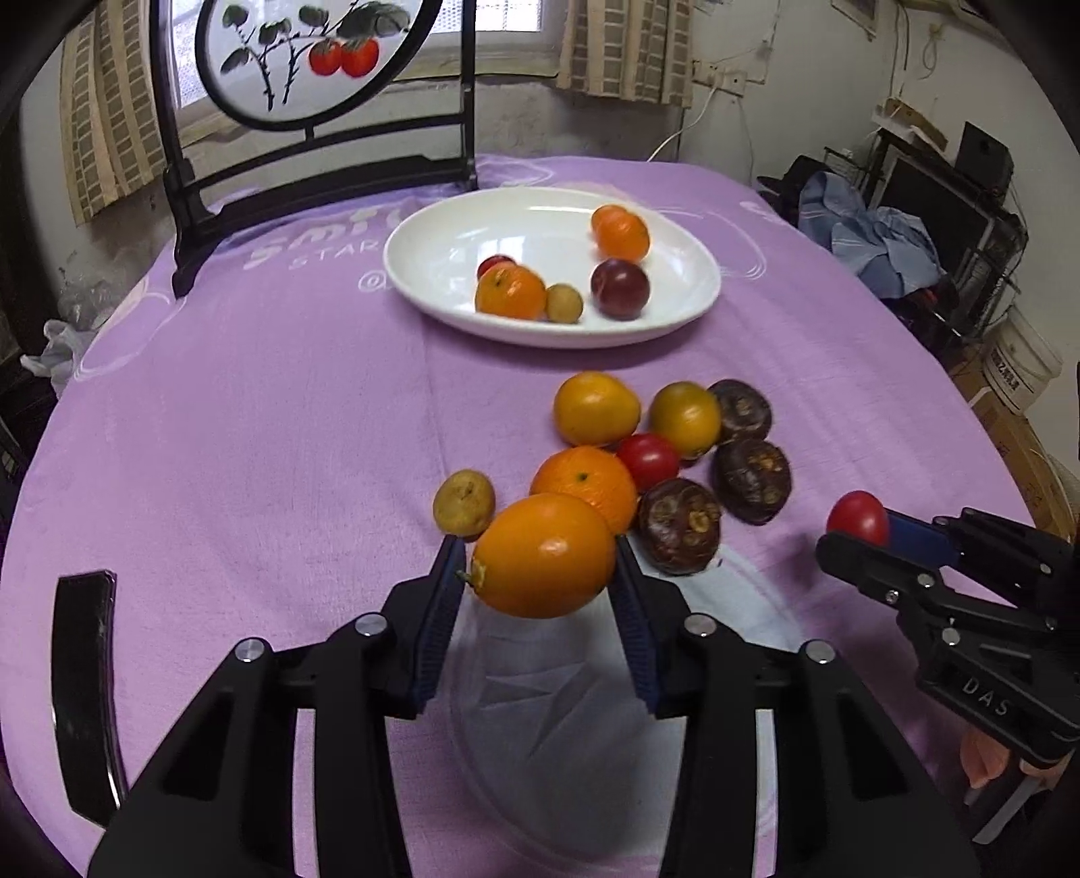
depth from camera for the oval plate Looks like 22.6 cm.
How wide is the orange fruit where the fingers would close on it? It measures about 3.7 cm.
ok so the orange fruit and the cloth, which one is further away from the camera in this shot Farther: the cloth
